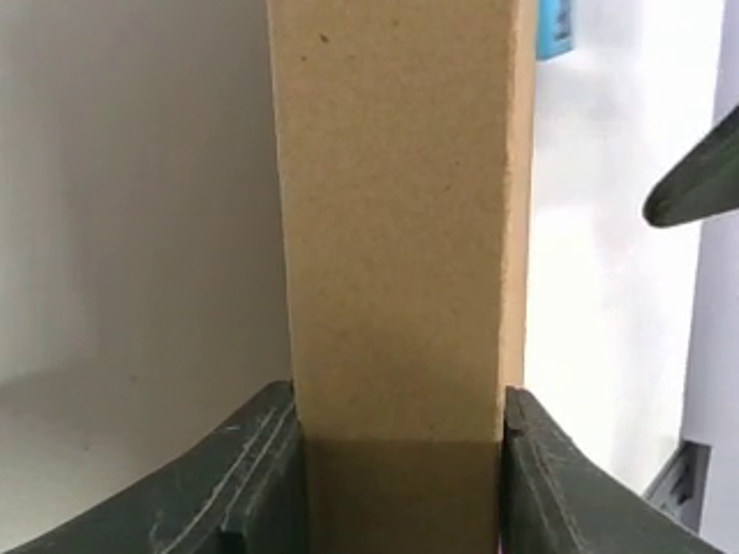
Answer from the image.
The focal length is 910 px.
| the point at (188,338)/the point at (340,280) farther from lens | The point at (188,338). |
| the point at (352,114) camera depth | 0.106 metres. |
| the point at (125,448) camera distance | 0.191 metres. |
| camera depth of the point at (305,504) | 0.127 metres. |
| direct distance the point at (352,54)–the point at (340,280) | 0.028 metres. |
